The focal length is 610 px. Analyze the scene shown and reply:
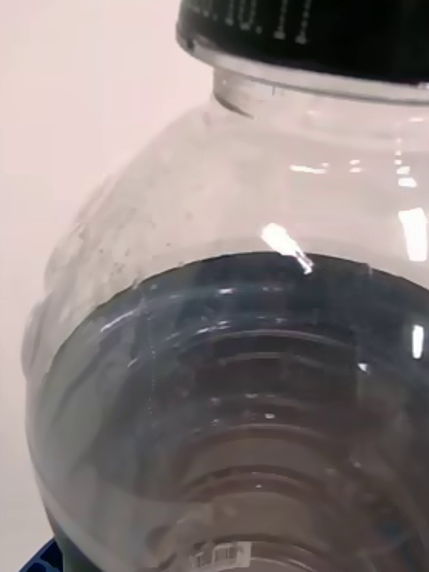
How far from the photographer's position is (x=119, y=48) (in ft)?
1.020

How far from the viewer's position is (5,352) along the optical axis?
0.970ft

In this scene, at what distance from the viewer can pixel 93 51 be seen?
1.003 feet

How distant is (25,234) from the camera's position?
0.296 m

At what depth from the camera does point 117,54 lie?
0.311m

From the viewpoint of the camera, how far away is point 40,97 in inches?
11.74

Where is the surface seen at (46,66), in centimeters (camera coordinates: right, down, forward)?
(-7.8, -10.2, 29.8)

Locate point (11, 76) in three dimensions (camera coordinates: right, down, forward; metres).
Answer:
(-0.092, -0.095, 0.291)

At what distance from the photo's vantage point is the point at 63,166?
0.999 feet

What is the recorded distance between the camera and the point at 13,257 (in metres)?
0.293

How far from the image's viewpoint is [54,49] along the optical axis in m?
0.298
